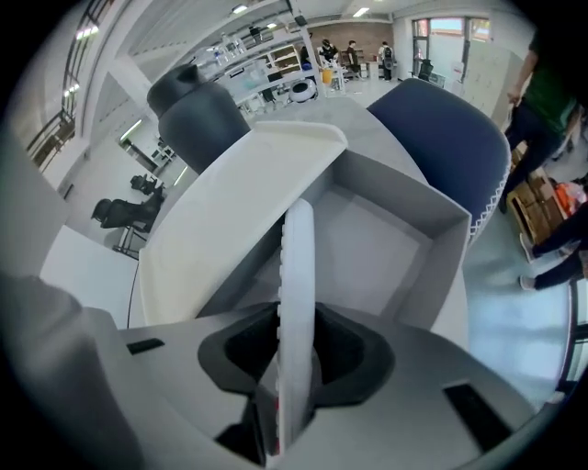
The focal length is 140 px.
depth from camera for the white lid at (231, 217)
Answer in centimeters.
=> 10.3 centimeters
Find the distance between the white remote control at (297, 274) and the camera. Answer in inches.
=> 3.4 inches
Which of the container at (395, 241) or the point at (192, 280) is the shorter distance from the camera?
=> The point at (192, 280)
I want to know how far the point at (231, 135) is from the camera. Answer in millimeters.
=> 180 millimeters
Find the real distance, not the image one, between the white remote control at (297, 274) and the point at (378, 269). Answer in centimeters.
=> 8.5 centimeters
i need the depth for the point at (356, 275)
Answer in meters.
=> 0.124 meters
